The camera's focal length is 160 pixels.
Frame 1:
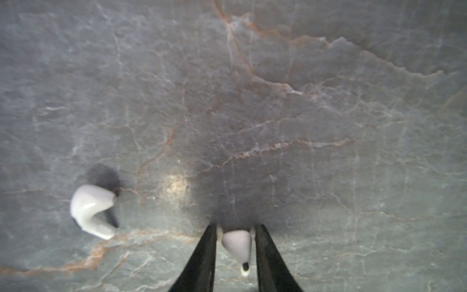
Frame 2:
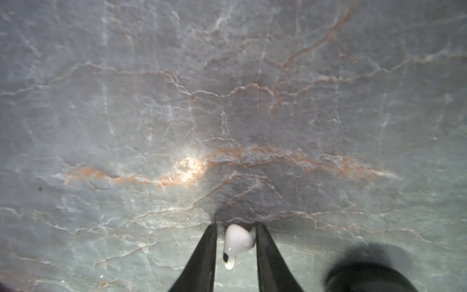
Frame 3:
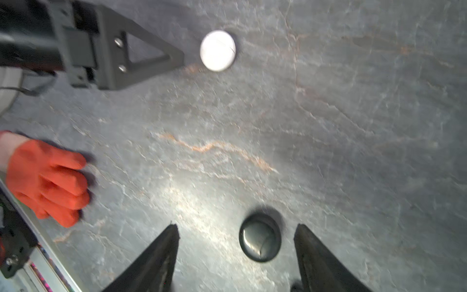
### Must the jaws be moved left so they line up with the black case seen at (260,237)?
Nope

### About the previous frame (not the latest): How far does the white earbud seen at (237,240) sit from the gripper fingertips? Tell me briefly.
The white earbud seen at (237,240) is 4 millimetres away.

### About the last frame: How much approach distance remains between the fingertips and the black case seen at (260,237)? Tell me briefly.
About 56 millimetres along the axis.

